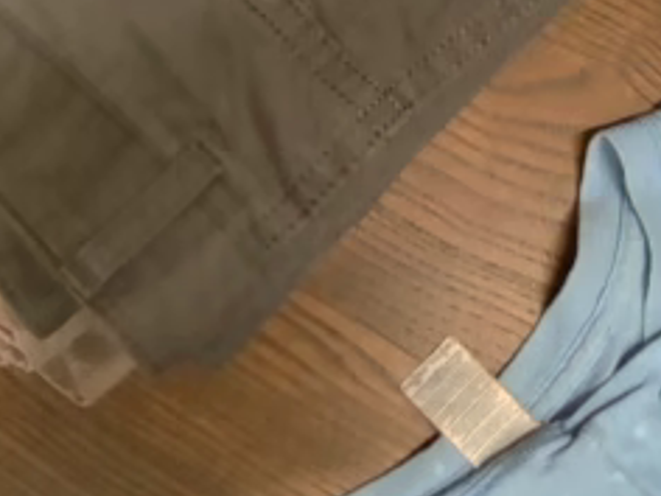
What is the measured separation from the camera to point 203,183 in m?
0.23

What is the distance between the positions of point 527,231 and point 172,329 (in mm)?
151

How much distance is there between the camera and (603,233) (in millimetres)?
322

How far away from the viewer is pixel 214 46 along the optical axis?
0.783 feet

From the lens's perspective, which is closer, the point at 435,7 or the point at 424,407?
the point at 435,7

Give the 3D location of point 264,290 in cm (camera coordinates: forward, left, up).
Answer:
(23.5, 1.7, -1.1)

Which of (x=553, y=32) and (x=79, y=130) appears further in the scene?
(x=553, y=32)

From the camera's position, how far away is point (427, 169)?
12.77 inches

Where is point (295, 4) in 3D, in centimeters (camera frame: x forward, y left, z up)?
(23.9, 0.9, 6.4)

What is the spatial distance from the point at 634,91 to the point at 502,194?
0.06 m

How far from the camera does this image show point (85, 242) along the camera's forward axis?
0.23m

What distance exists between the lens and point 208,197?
22.9 centimetres

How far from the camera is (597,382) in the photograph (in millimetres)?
321

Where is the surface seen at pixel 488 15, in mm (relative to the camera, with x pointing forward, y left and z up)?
(236, -42, 61)

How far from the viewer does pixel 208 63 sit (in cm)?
23.8

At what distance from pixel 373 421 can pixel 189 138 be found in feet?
0.45

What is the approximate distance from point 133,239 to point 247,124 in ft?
0.14

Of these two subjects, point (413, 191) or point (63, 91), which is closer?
point (63, 91)

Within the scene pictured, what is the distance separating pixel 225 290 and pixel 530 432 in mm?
144

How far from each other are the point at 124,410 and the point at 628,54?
221 mm

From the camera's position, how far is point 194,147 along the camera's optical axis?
0.23m
